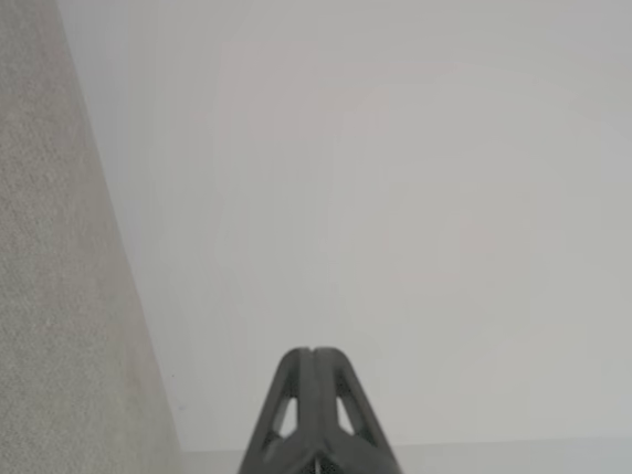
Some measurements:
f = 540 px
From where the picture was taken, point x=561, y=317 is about sixty-four centimetres away.
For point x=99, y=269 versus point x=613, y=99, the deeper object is point x=613, y=99.
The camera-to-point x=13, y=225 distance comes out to twenty-six centimetres.
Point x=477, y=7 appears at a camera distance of forty-eight centimetres.
